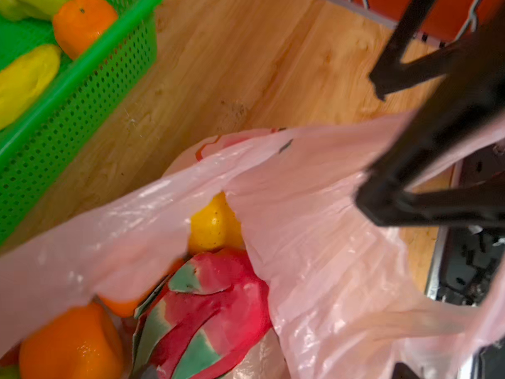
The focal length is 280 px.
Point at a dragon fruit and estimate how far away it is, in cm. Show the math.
Position in the image: (206, 317)
Opposite edges: (166, 284), (238, 362)
Apparent span = √((238 - 166)² + (362 - 284)²) = 106 px
Actual span ≈ 7.6 cm
Depth = focal length × actual span / apparent span = 280 × 7.6 / 106 = 20.1 cm
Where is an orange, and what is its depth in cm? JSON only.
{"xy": [70, 355], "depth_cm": 19.9}
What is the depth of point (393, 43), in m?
0.117
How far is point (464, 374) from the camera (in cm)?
28.8
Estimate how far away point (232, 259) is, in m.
0.212
